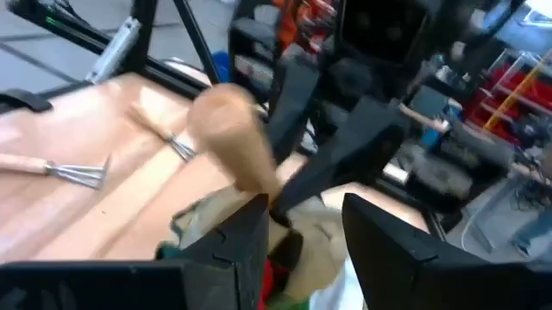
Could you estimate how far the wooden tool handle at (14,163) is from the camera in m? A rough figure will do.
0.30
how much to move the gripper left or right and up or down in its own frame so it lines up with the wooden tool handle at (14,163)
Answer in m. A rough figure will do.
left: 0.29, down: 0.05
